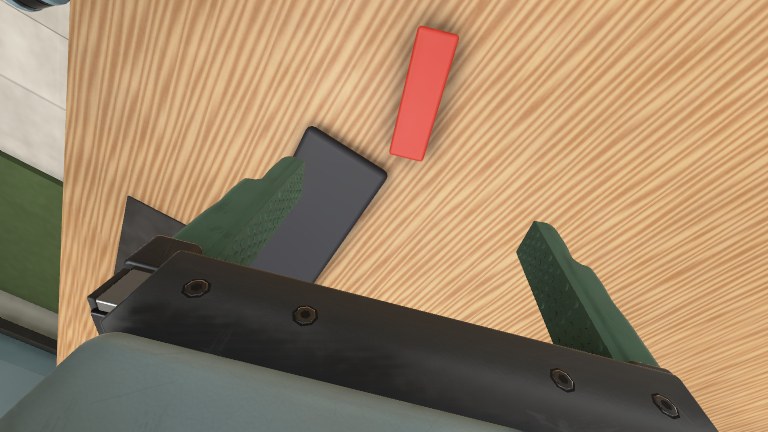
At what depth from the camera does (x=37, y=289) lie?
1.906m

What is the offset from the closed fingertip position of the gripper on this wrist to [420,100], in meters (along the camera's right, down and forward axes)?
(0.031, -0.143, 0.246)

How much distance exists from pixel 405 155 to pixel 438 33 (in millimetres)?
151

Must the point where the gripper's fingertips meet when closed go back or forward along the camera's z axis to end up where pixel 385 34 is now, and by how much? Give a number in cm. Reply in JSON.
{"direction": "forward", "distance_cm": 24.4}

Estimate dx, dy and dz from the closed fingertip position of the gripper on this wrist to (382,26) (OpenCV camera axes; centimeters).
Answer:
(-1.7, -23.3, 23.9)

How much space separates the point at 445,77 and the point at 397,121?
7.9 cm

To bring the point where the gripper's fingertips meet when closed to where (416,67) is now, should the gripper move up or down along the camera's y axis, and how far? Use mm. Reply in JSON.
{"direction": "up", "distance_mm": 176}

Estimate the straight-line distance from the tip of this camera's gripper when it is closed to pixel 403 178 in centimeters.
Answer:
34.7

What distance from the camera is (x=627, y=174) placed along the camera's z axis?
452mm

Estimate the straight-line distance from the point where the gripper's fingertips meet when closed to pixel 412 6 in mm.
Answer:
336

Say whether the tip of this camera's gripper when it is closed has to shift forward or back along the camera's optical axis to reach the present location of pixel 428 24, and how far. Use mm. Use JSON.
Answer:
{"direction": "forward", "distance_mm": 233}

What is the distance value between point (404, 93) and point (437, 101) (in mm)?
43

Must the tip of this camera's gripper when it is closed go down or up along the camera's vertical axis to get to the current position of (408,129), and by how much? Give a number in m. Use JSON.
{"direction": "up", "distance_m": 0.112}

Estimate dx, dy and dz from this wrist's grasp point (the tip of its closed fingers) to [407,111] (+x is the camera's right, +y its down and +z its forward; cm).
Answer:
(1.5, -13.2, 25.5)

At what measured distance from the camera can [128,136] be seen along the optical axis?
50.9 centimetres

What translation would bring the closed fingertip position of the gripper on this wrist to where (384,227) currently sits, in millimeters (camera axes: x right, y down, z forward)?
(-14, 24, 393)

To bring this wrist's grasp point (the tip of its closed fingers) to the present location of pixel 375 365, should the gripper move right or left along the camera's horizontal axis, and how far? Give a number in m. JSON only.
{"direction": "left", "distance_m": 0.016}

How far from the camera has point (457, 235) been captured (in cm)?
53.7

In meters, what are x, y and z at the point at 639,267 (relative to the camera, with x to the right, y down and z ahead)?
(0.433, 0.087, 0.530)

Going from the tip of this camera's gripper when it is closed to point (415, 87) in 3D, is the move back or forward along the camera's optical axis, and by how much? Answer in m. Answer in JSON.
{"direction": "forward", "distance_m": 0.239}
